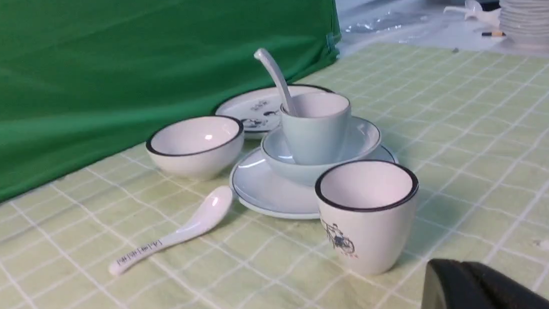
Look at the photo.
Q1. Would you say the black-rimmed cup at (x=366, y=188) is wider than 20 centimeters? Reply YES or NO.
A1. NO

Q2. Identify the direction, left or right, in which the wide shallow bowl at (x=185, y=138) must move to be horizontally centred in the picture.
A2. Right

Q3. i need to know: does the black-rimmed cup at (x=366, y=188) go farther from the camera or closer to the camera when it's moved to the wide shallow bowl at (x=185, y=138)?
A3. Farther

